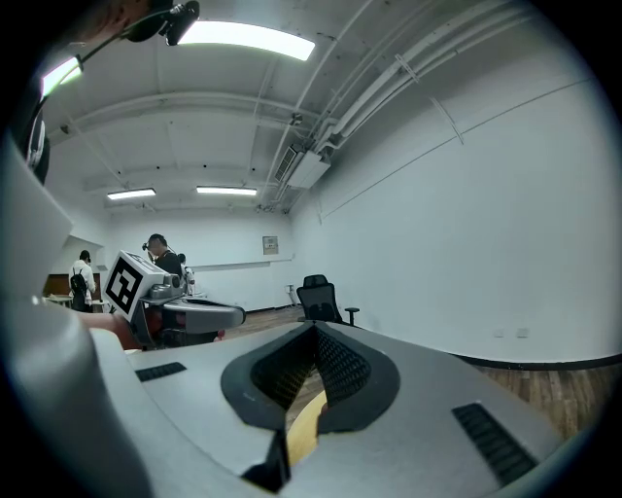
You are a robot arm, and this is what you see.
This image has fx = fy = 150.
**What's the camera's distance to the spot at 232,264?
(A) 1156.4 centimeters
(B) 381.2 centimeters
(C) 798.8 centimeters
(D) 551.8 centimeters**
B

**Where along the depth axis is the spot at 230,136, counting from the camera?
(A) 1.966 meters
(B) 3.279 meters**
A

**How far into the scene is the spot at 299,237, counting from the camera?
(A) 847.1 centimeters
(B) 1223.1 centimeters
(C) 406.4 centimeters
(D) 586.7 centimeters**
C

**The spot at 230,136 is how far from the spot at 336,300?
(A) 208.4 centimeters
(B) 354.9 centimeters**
B

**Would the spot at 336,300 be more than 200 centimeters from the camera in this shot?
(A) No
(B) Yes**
B

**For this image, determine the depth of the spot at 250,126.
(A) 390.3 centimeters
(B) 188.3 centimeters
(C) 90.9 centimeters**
B

